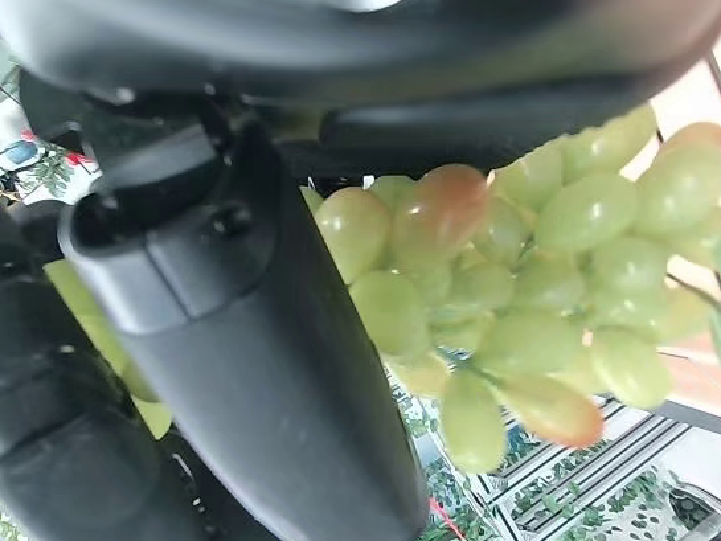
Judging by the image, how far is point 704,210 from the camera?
9.9 centimetres

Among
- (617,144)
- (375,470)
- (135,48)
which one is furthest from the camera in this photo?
(617,144)

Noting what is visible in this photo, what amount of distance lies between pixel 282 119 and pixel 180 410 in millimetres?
52

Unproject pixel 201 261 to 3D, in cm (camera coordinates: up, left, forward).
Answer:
(0.1, 2.3, 5.6)

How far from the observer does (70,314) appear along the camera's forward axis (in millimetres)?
96

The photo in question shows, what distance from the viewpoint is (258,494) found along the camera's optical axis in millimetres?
74

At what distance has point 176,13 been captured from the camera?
4.7 centimetres

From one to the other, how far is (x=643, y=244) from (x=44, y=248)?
0.181 metres

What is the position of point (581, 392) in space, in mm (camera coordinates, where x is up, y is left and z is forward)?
(-37, -67, 121)

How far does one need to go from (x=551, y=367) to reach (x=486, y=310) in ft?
0.087

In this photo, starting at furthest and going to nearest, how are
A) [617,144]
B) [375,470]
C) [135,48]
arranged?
1. [617,144]
2. [375,470]
3. [135,48]

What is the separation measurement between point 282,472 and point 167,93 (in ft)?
0.214

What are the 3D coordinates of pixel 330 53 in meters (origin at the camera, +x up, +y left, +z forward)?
(0.027, 0.004, 0.051)

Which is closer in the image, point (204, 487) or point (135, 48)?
point (135, 48)

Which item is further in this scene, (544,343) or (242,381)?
(544,343)

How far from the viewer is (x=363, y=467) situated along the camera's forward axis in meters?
0.078

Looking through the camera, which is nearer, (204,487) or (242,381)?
(242,381)

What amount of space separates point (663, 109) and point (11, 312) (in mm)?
512

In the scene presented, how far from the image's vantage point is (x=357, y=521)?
0.265ft

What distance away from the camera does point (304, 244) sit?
0.066 metres

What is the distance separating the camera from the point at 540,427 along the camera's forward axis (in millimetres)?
119

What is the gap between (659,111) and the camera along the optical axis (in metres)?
0.406

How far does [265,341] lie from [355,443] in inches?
1.20
